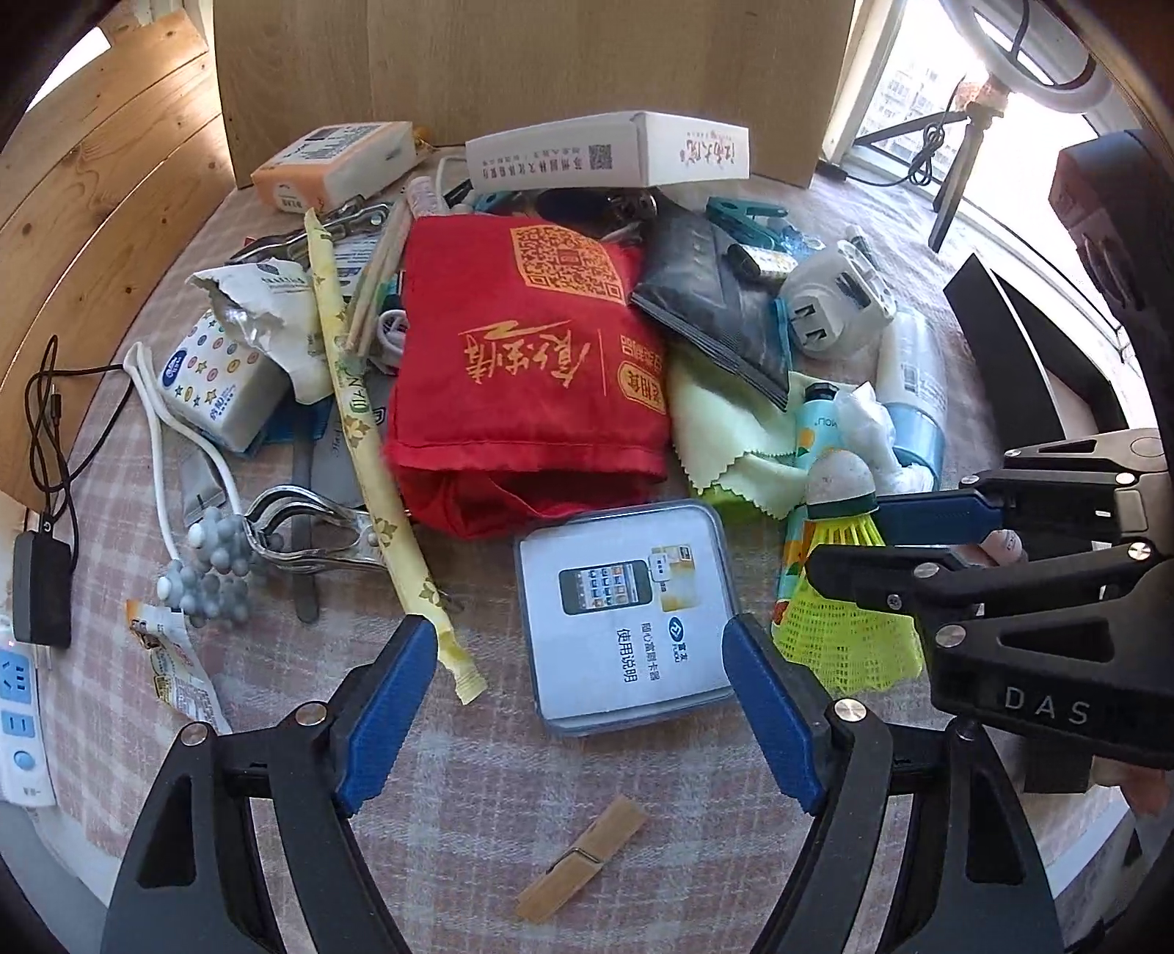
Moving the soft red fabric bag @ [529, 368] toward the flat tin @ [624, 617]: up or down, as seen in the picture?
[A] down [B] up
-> A
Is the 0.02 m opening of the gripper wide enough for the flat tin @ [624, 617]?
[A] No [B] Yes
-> A
